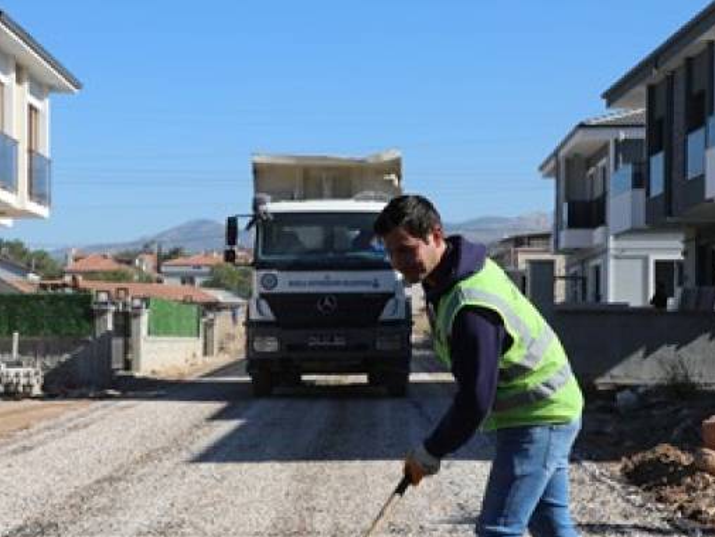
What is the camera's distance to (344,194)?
21.8m

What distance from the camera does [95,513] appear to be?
387 inches

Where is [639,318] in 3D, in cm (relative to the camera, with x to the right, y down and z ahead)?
(419, 74, 2059)

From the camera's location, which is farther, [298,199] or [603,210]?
[603,210]

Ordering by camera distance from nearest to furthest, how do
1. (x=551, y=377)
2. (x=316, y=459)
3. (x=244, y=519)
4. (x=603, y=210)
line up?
(x=551, y=377)
(x=244, y=519)
(x=316, y=459)
(x=603, y=210)

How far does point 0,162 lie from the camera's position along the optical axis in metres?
30.6

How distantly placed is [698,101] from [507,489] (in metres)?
25.2

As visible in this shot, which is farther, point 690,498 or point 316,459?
point 316,459

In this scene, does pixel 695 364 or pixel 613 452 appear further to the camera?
pixel 695 364

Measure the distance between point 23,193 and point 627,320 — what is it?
705 inches

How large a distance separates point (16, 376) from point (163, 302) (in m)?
12.9

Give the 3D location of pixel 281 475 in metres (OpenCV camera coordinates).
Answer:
(-0.67, 1.82, 11.98)

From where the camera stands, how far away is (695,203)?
27707 millimetres

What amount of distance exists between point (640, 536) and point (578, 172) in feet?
145

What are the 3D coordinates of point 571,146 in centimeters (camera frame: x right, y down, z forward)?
(752, -427, 4895)

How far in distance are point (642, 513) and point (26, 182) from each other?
26.5 metres

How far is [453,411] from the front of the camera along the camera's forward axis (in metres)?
5.00

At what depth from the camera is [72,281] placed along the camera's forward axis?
38530mm

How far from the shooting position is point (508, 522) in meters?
5.16

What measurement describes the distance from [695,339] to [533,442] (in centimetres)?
1603

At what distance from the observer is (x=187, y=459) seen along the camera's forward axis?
43.2 feet

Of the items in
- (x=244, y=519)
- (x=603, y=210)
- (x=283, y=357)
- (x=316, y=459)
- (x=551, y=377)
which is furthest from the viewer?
(x=603, y=210)

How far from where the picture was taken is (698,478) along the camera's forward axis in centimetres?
1099
